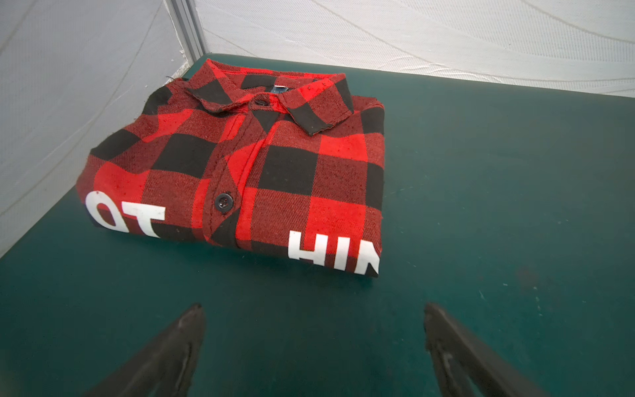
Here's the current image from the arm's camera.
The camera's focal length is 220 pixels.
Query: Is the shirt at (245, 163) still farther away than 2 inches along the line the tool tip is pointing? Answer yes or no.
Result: Yes
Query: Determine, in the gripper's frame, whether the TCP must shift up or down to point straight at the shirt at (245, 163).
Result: Up
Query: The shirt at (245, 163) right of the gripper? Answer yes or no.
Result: No
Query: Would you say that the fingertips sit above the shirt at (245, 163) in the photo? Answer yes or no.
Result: No
